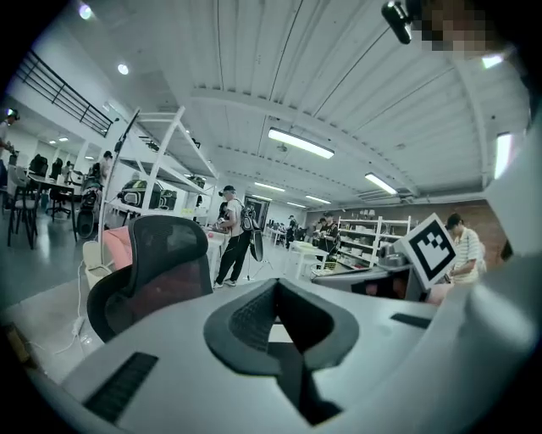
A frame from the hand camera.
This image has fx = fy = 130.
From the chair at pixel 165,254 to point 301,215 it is 5.16 metres.
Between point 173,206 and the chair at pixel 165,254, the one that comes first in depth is the chair at pixel 165,254.
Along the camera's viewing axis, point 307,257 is 2.55 metres out.
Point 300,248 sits 2.39 metres from the camera.
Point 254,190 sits 5.08 metres from the camera.
